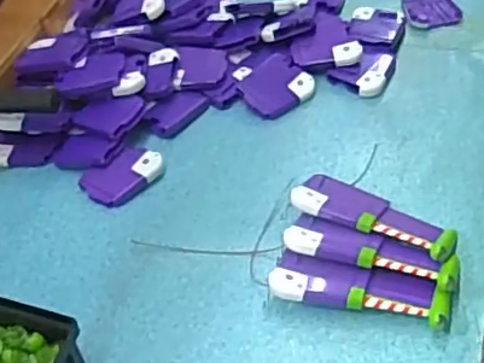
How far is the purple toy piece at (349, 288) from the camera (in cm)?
47.0
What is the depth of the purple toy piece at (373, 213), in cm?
50.9
